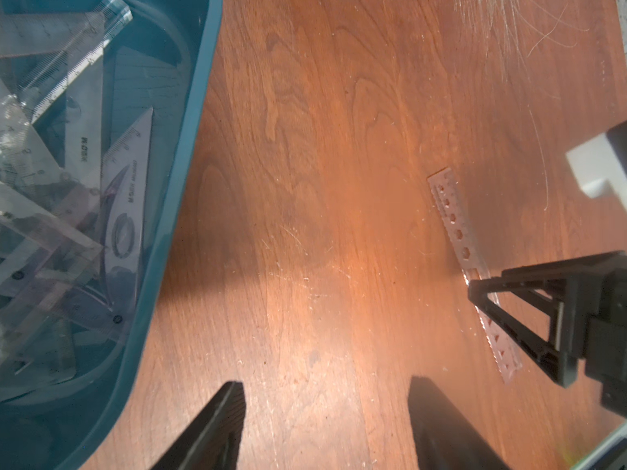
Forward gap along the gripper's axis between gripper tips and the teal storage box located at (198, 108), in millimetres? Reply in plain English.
Looking down the gripper's axis, the fingertips are behind the teal storage box located at (198, 108) by 68 millimetres.
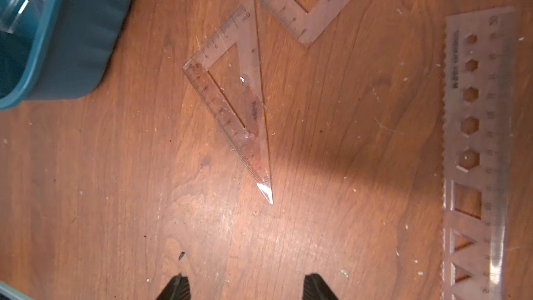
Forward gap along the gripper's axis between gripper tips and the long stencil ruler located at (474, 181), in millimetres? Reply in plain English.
Looking down the gripper's axis, the fingertips are behind the long stencil ruler located at (474, 181) by 60 millimetres.
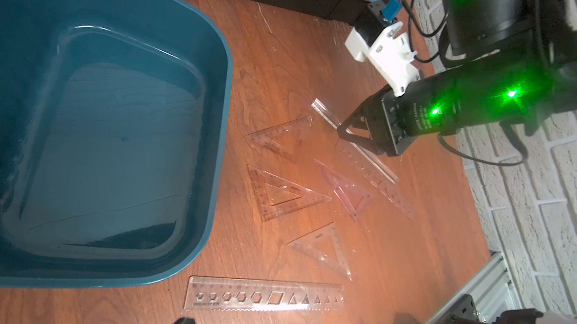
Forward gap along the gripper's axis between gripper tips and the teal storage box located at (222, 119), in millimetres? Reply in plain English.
Looking down the gripper's axis, the fingertips are behind the teal storage box located at (222, 119) by 165 millimetres.
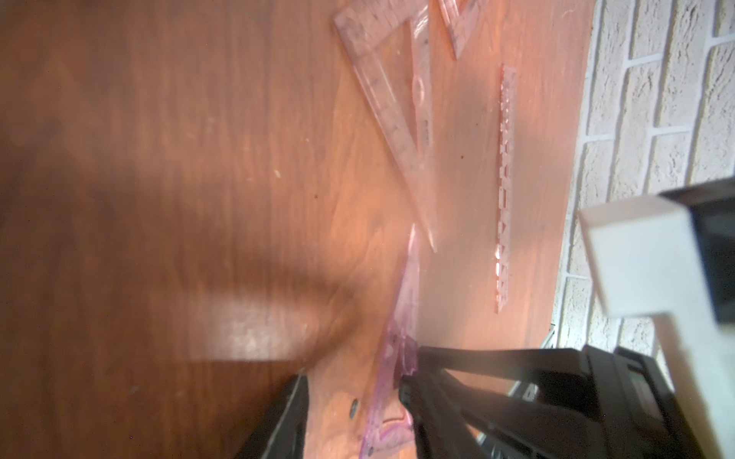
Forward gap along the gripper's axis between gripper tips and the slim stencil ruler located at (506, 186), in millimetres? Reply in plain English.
Looking down the gripper's axis, the fingertips are behind the slim stencil ruler located at (506, 186) by 160 millimetres.
